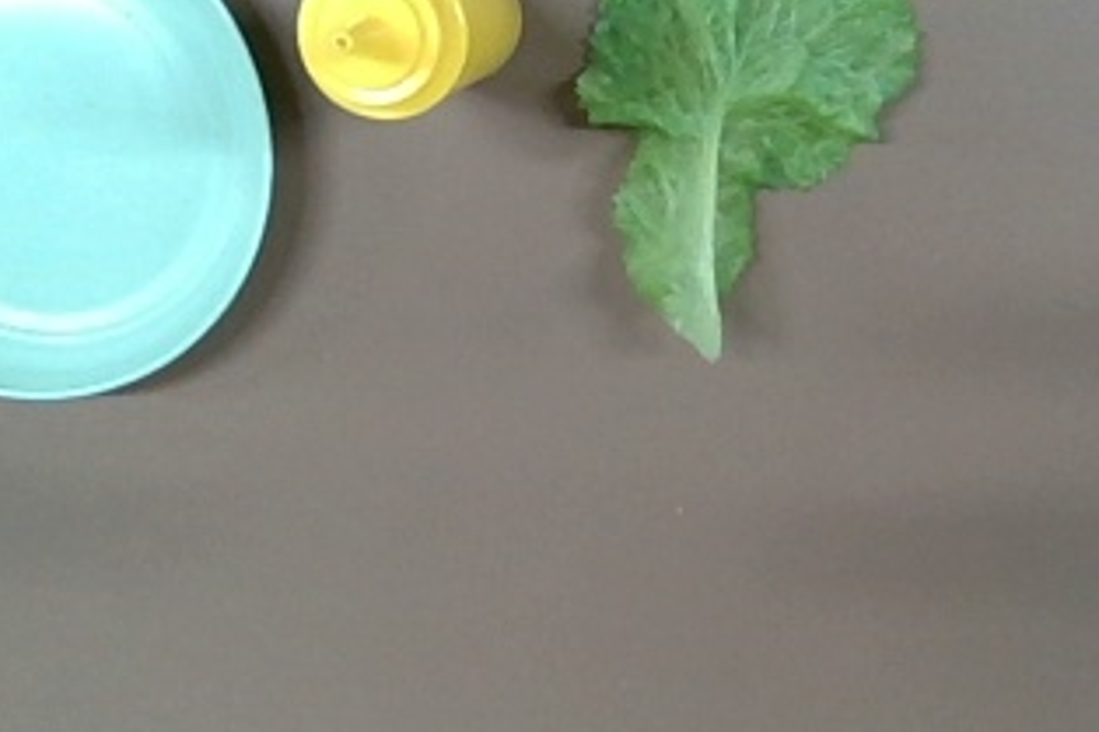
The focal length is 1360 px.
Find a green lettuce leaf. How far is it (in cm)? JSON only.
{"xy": [761, 36], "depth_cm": 49.4}
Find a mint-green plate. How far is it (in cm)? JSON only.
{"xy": [5, 124], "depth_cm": 51.9}
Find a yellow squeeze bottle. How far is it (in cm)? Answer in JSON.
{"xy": [400, 26], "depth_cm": 36.4}
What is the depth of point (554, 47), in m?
0.513
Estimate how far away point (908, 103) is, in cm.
51.7
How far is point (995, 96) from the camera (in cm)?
51.5
